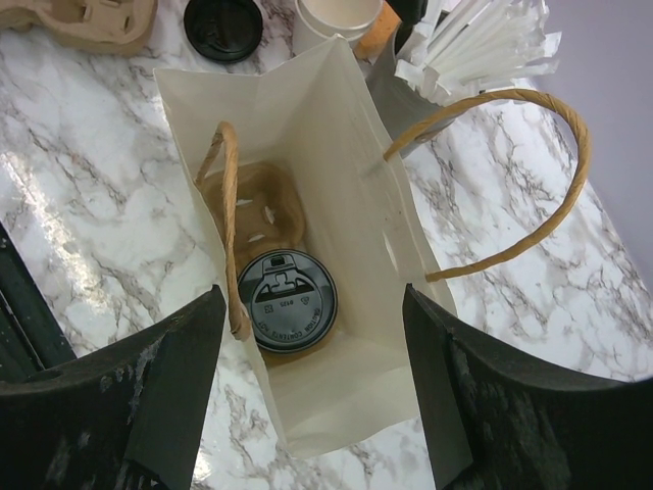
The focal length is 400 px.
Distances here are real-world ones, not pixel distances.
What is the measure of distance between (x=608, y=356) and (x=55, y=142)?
77.0cm

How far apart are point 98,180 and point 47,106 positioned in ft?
0.321

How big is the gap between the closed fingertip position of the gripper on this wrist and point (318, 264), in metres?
0.195

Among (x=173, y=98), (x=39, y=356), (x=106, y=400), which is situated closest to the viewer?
(x=106, y=400)

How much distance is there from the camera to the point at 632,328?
0.592 m

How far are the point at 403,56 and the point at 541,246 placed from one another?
36.6 centimetres

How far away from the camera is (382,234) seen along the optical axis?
0.278 metres

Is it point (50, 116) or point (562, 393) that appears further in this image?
point (50, 116)

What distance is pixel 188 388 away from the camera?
0.110 meters

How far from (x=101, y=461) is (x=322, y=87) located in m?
0.243

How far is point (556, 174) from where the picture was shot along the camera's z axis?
0.593 m

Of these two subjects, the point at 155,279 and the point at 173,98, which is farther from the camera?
the point at 155,279

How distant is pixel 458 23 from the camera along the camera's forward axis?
0.381m

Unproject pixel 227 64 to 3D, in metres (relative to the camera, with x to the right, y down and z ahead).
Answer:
(-0.124, -0.222, 0.485)

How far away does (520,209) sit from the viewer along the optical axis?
570mm

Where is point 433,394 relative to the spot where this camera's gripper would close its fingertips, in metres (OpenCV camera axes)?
(0.034, 0.020, -0.040)

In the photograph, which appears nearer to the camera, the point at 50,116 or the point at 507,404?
the point at 507,404

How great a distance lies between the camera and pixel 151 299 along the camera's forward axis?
1.441 feet

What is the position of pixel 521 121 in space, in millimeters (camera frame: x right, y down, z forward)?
(286, -186, 590)

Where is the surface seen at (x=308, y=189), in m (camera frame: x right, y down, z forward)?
(-0.020, -0.057, 0.398)

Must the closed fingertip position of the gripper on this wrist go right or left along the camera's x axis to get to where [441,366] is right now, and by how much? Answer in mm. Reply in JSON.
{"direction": "right", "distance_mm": 34}

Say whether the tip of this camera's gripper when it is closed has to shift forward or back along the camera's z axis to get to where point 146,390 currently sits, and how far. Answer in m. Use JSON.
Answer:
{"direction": "back", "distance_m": 0.063}

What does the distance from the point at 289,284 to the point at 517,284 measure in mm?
366

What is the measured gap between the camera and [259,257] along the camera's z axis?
33.9 cm

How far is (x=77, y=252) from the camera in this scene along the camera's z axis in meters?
0.427

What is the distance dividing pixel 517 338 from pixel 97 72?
0.621m

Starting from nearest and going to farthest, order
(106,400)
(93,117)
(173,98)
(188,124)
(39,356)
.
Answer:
(106,400) → (173,98) → (188,124) → (39,356) → (93,117)
